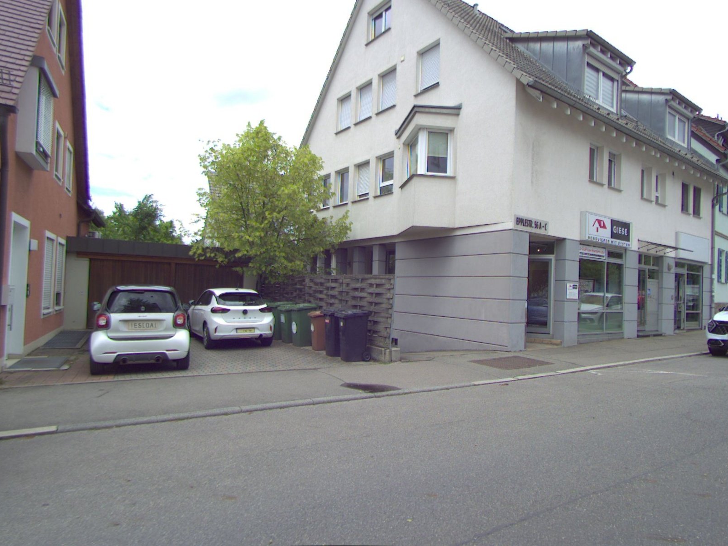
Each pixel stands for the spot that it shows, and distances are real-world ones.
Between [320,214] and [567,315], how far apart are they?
9708mm

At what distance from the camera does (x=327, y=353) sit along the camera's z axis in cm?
997

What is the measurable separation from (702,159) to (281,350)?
20.1 metres

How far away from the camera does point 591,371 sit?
347 inches

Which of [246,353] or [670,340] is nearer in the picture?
[246,353]

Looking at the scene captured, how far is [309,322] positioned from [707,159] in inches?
727

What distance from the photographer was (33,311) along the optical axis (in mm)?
9775

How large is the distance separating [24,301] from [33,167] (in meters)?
2.75

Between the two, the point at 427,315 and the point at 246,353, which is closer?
the point at 246,353

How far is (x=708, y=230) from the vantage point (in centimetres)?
1952

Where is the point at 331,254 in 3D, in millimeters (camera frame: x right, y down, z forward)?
(-1582, -849, 21122)

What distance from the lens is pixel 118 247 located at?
13673mm

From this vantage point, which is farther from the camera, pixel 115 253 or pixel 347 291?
pixel 115 253

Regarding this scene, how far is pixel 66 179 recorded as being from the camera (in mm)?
13191

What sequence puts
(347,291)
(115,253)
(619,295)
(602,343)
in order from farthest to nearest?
(619,295) > (115,253) > (602,343) > (347,291)

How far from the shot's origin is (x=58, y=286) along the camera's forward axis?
12.7 metres

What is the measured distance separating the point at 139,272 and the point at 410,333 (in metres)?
8.95

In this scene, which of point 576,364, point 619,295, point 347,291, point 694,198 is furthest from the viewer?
point 694,198

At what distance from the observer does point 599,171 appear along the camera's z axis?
14.0 m

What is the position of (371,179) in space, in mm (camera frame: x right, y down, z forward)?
(257, -3098, 15602)

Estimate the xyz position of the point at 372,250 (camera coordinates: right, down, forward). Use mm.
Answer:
(295, -741, 15824)

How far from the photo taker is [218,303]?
10.8 m

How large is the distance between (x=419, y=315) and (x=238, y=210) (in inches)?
263
